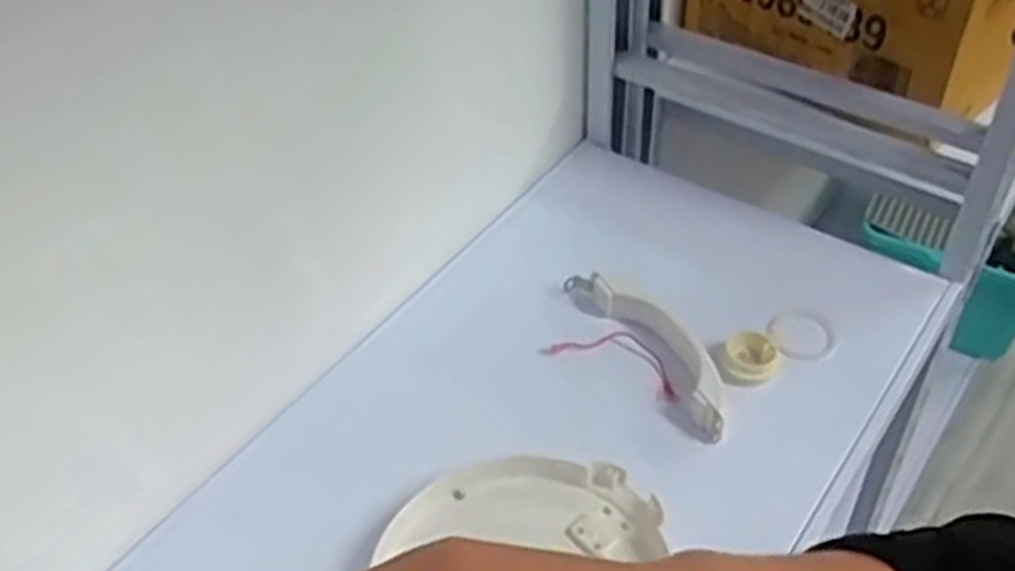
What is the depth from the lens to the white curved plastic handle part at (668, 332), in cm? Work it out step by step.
Edge pixels: (569, 276), (722, 435)
True span across the view ≈ 18.6 cm
Span in the image = √((722 - 569)² + (435 - 276)²) = 221 px
Focal length ≈ 1000 px
Distance from the camera = focal length × true span / span in the image = 1000 × 18.6 / 221 = 84.2 cm
